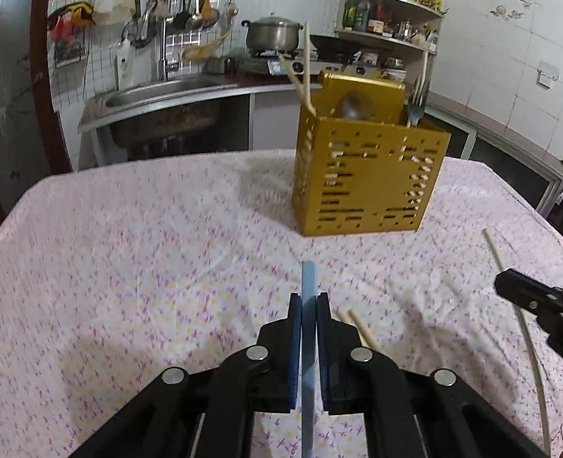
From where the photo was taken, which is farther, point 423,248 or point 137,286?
point 423,248

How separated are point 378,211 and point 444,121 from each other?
1.254 metres

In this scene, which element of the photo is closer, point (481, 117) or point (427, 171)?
point (427, 171)

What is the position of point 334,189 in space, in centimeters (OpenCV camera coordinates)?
(5.1, -3.8, 25.7)

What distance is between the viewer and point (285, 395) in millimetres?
60

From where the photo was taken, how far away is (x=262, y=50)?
1.016 meters

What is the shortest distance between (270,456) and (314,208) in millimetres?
223

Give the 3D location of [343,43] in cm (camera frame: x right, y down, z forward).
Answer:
(29.9, -98.0, 114.5)

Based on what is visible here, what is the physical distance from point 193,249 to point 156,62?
123.8 cm

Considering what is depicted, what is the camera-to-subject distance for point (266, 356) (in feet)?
0.237

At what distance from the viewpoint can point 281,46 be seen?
100.7 cm

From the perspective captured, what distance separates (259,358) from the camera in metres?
0.071

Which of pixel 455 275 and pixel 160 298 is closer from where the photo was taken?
pixel 160 298

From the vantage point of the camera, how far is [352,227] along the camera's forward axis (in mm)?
291

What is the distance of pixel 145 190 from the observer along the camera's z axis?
34.4cm

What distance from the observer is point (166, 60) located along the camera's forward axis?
3.196 feet

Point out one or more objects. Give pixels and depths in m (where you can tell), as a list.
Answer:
- blue spoon (308,438)
- bench (134,263): 0.244 m
- fork (416,102): 0.271 m
- yellow perforated caddy (365,176): 0.252 m

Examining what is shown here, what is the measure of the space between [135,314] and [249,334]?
0.103m
